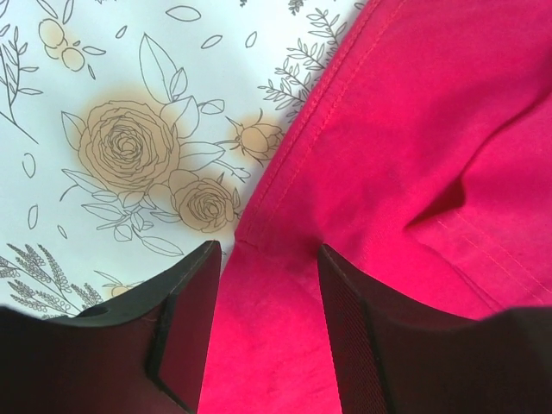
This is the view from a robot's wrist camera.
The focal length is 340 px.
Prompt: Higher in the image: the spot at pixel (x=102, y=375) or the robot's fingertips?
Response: the robot's fingertips

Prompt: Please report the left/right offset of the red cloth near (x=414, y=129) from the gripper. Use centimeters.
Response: 6.2 cm to the right

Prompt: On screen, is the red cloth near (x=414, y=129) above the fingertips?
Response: yes

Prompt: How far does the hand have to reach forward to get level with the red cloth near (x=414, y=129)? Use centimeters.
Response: 3.5 cm

